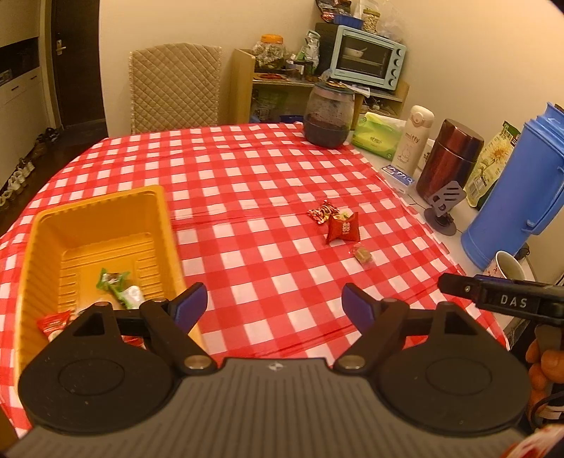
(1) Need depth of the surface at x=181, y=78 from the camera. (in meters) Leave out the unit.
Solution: 1.031
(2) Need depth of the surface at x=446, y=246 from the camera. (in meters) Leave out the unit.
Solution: 0.448
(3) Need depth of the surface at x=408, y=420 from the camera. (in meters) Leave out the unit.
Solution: 0.037
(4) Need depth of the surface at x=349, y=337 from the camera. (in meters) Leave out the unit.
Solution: 0.292
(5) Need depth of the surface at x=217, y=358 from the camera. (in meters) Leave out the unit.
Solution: 0.255
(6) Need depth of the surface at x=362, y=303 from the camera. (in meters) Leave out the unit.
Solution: 0.107
